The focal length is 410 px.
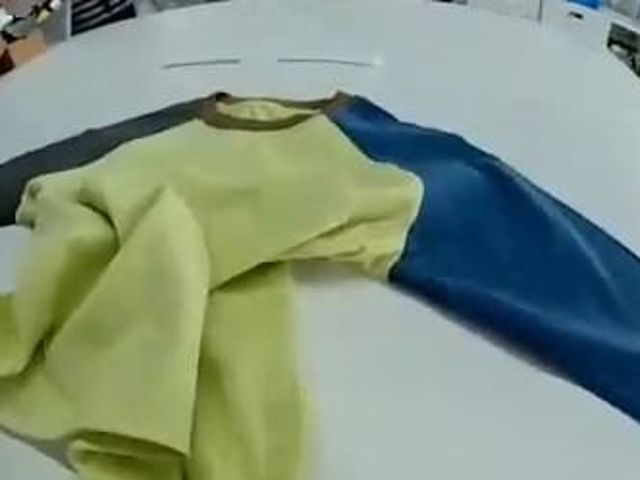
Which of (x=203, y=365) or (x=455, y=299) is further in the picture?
(x=455, y=299)

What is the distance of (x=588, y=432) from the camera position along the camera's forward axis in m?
0.131

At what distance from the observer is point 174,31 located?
71.2 cm

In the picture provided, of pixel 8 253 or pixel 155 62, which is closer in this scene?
pixel 8 253

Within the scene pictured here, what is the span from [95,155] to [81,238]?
19.6 centimetres

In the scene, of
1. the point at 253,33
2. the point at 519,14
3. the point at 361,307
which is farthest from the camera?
the point at 519,14

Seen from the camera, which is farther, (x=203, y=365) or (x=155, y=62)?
(x=155, y=62)

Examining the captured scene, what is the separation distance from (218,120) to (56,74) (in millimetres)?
591

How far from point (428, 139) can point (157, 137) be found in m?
0.221

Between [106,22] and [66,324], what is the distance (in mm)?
1557

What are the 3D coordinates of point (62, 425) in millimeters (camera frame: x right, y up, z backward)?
(-105, -72, -130)

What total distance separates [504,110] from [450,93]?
0.183 ft

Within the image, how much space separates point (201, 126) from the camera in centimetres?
33.6

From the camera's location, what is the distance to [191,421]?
0.132 m

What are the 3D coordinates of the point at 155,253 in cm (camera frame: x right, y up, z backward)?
(-6.6, -0.4, -15.7)

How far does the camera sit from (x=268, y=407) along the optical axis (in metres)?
0.139

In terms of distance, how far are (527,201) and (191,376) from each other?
219 mm

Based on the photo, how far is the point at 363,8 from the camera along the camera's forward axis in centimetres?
72.4

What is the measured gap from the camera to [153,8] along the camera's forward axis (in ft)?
7.871

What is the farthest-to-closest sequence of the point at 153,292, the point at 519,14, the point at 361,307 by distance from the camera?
the point at 519,14
the point at 361,307
the point at 153,292

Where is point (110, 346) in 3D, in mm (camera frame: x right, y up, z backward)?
(-83, -40, -142)

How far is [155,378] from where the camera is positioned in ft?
0.423

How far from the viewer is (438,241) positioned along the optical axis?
213 millimetres
